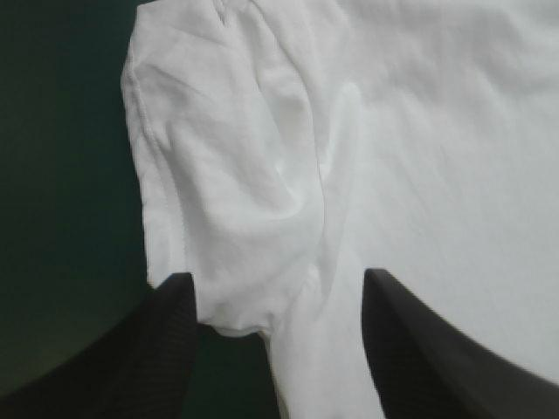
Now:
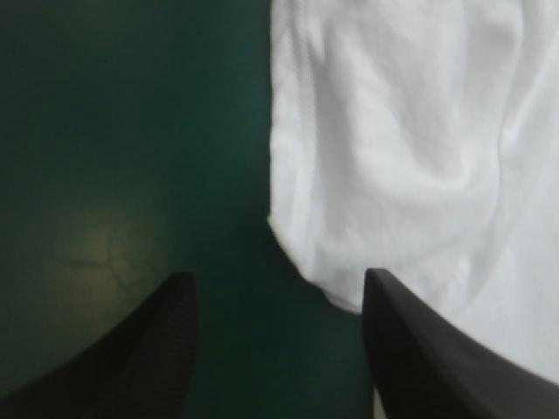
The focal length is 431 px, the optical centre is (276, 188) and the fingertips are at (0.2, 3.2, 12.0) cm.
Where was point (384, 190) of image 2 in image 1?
[234, 231]
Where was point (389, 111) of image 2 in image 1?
[225, 173]
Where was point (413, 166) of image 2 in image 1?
[253, 208]
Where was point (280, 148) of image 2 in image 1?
[151, 222]
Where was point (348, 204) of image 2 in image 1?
[212, 250]
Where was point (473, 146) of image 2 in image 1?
[301, 181]
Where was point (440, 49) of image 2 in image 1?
[249, 123]
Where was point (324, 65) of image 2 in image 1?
[172, 152]
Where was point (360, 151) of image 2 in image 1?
[210, 208]
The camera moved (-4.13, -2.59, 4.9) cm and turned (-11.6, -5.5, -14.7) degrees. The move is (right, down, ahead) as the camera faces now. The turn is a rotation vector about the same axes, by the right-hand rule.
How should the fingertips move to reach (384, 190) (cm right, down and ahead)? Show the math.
Same point in image 1: (234, 231)
Lens distortion: small
Corrected for the turn = (234, 231) rotated by (11.6, 5.5, 14.7) degrees = (277, 138)
Disparity in x = 277 - 384 = -107 px
Pixels from centre = 277 - 276 = 1 px
Depth = (focal length * move right - pixels from centre * move ahead) / disparity = (431 * (-4.13) - 1 * 4.9) / (-107) = (-1780.03 - 4.9) / (-107) = -1784.93 / (-107) = 16.7 cm
Right of the camera = (x - centre x) * depth / focal length = (384 - 276) * 16.7 / 431 = 4.2 cm
Down from the camera = (y - centre y) * depth / focal length = (190 - 188) * 16.7 / 431 = 0.1 cm
From the fingertips = (right, down, depth) - fingertips = (4.2, 0.1, 16.7) - (0.2, 3.2, 12.0) = (4.0, -3.1, 4.7) cm
Is that point where the fingertips would close? no
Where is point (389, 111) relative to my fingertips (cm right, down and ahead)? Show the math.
Same point in image 1: (225, 173)
Lens distortion: small
Corrected for the turn = (225, 173) rotated by (11.6, 5.5, 14.7) degrees = (282, 77)
Disparity in x = 282 - 389 = -107 px
Pixels from centre = 282 - 276 = 6 px
Depth = (focal length * move right - pixels from centre * move ahead) / disparity = (431 * (-4.13) - 6 * 4.9) / (-107) = (-1780.03 - 29.4) / (-107) = -1809.43 / (-107) = 16.9 cm
Right of the camera = (x - centre x) * depth / focal length = (389 - 276) * 16.9 / 431 = 4.4 cm
Down from the camera = (y - centre y) * depth / focal length = (111 - 188) * 16.9 / 431 = -3.0 cm
From the fingertips = (right, down, depth) - fingertips = (4.4, -3.0, 16.9) - (0.2, 3.2, 12.0) = (4.2, -6.2, 4.9) cm
Is that point where the fingertips would close? no
